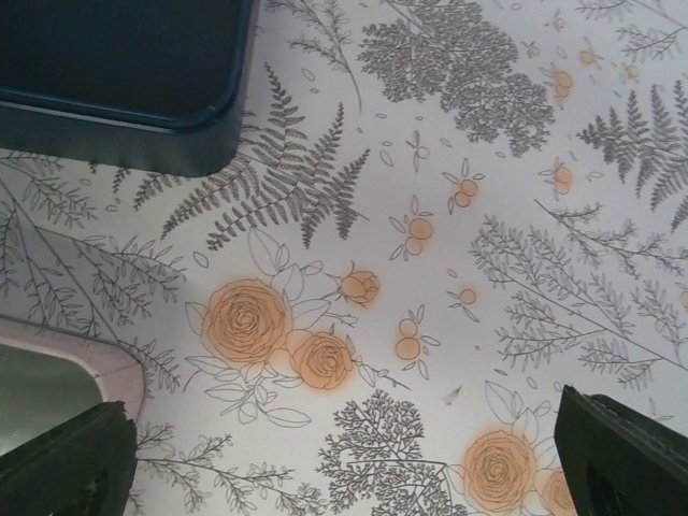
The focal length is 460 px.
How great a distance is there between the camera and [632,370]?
0.255m

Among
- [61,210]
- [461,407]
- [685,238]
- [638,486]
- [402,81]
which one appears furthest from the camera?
[685,238]

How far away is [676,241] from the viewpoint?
274 mm

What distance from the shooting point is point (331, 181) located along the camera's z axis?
0.235 metres

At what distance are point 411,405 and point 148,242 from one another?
0.147 m

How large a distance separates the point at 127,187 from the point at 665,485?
0.716 feet

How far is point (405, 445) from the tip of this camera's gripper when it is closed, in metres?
0.142

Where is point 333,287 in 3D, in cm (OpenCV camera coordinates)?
(-0.5, 1.5, 22.7)

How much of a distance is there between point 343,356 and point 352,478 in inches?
2.24

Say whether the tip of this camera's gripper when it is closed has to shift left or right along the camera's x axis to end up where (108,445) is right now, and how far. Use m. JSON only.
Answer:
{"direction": "left", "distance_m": 0.047}

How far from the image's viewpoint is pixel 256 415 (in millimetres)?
210

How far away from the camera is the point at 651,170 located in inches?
10.96

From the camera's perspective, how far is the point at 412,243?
23.9 cm

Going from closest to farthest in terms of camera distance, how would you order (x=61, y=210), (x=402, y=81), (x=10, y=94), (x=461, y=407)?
(x=10, y=94) → (x=61, y=210) → (x=461, y=407) → (x=402, y=81)

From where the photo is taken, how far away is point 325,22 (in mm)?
247

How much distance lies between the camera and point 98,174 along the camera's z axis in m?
0.212

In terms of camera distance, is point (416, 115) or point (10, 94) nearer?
point (10, 94)

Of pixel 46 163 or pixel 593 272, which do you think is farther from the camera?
pixel 593 272

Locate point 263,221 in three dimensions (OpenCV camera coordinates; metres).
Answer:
(-0.039, -0.017, 0.224)

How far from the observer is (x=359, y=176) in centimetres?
23.8

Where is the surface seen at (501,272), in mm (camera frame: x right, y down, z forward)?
(84, 8, 247)

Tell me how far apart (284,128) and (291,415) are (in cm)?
14.0

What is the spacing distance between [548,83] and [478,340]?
0.520ft

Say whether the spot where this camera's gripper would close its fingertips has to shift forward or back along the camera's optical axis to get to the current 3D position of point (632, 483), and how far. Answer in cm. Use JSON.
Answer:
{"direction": "back", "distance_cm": 1.8}

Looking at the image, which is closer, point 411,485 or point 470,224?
point 411,485

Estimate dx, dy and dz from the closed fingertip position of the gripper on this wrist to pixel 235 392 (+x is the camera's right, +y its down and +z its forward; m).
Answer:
(-0.052, 0.027, 0.115)

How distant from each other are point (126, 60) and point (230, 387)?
6.39 inches
